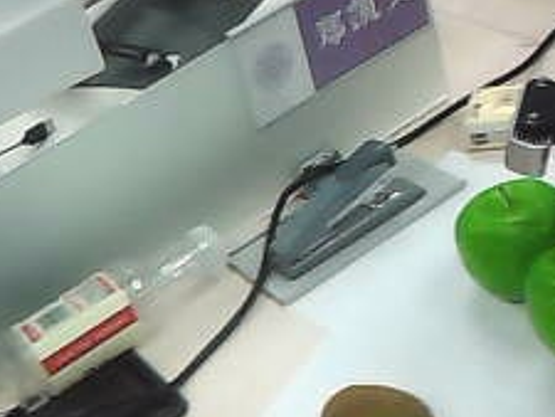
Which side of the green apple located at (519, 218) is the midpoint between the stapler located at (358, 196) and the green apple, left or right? Left.
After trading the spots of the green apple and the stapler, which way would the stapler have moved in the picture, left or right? Right.
